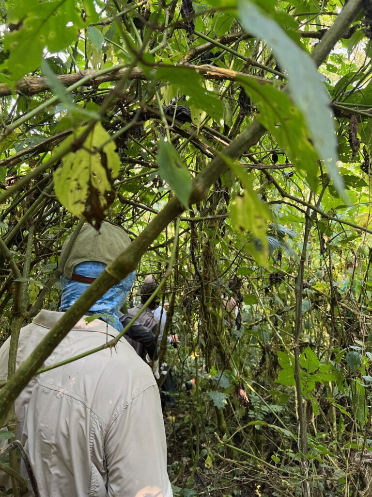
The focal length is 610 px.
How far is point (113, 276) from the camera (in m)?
0.811
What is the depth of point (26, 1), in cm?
83.5
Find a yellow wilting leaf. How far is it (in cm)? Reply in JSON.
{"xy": [87, 175], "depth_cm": 83.7}
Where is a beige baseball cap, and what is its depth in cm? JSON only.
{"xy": [94, 246], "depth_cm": 150.2}
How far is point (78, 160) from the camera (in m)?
0.822
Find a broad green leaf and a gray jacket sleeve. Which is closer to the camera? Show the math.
Broad green leaf: pixel (286, 126), depth ≈ 77.2 cm
Gray jacket sleeve: pixel (141, 335), depth ≈ 317.0 cm
Comparison: 77.2 < 317.0
Answer: broad green leaf
